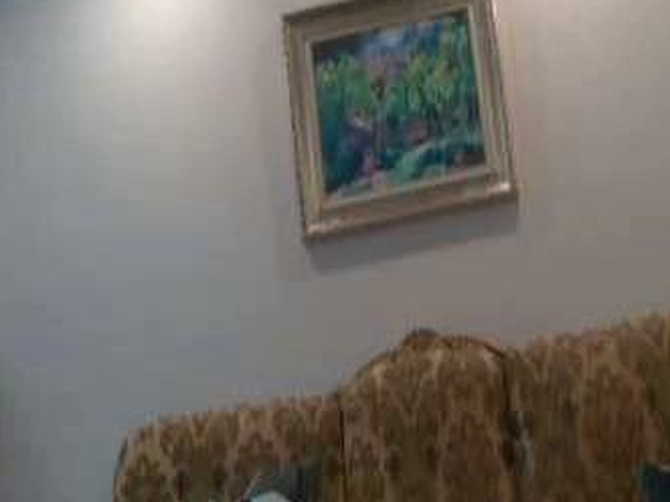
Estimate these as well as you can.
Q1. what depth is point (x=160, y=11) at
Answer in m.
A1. About 2.67 m

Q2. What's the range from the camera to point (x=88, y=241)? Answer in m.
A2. About 2.62 m

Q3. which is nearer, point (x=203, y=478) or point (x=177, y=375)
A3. Point (x=203, y=478)

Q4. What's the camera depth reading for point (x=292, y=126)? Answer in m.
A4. About 2.48 m

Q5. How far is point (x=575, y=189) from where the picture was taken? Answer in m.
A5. About 2.24 m

